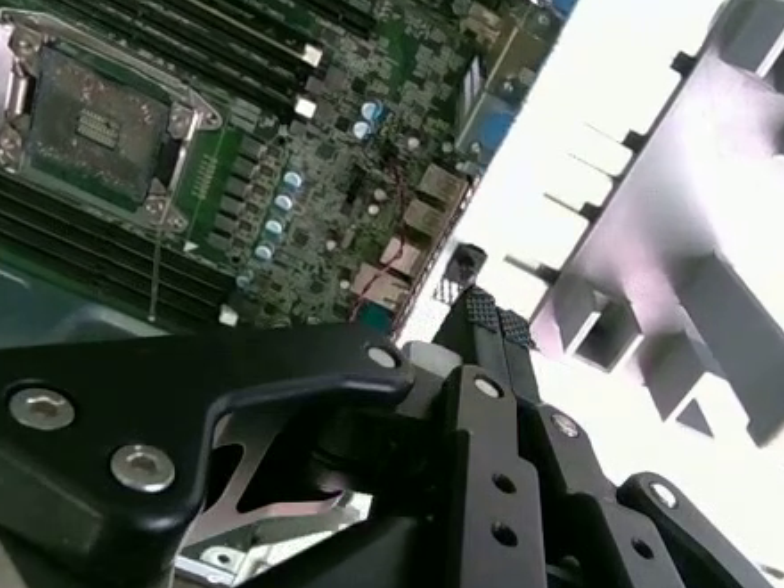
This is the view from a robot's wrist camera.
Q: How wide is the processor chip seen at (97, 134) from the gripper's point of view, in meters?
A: 0.059 meters
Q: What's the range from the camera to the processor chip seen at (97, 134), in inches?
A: 13.0 inches
